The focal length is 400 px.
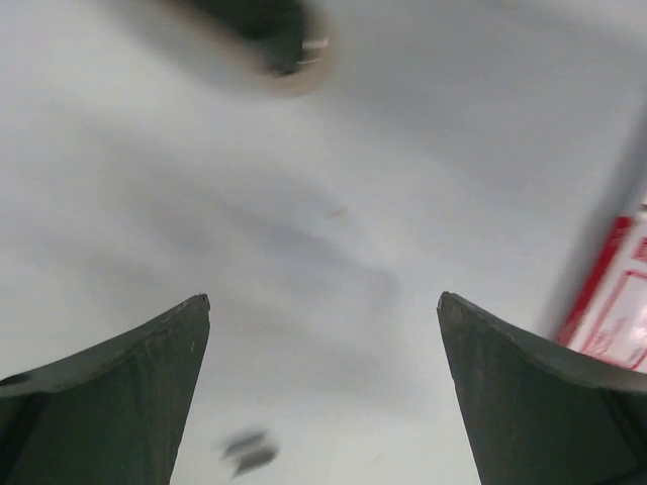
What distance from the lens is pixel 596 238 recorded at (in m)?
0.172

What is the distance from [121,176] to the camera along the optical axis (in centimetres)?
17.8

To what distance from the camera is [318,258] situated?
182mm

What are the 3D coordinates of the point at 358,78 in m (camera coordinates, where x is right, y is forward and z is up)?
(0.013, 0.162, 0.069)

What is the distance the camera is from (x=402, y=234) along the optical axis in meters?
0.177

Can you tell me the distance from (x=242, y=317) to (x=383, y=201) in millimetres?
88

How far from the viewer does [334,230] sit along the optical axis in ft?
0.586

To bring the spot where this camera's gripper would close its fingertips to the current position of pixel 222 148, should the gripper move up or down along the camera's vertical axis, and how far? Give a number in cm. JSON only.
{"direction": "up", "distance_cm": 6.0}

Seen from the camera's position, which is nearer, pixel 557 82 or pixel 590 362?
pixel 590 362

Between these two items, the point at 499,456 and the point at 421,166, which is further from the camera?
the point at 421,166

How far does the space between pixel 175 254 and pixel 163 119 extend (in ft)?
0.200

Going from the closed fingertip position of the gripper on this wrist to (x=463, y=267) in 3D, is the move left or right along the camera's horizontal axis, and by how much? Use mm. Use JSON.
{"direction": "right", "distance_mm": 64}

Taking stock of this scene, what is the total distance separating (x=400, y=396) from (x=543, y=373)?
0.433 feet

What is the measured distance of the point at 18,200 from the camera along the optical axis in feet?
0.606

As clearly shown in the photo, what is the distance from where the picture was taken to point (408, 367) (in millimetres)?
193

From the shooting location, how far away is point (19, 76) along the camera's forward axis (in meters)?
0.170

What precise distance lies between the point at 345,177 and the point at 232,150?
2.00 inches

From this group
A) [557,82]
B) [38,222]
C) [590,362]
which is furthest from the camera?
[38,222]

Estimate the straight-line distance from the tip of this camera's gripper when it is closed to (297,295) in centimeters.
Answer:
4.1

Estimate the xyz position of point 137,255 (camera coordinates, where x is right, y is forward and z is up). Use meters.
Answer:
(-0.090, 0.188, -0.004)

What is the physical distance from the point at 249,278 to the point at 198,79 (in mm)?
90

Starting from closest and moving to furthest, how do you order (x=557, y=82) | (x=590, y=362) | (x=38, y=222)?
1. (x=590, y=362)
2. (x=557, y=82)
3. (x=38, y=222)

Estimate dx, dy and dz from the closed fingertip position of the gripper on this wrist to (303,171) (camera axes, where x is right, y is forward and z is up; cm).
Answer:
(-0.8, 2.3, 5.0)

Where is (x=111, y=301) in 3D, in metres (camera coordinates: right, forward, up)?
(-0.107, 0.195, -0.028)

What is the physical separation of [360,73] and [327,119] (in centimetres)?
2.3

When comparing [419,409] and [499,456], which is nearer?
[499,456]

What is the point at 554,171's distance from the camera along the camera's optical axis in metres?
0.166
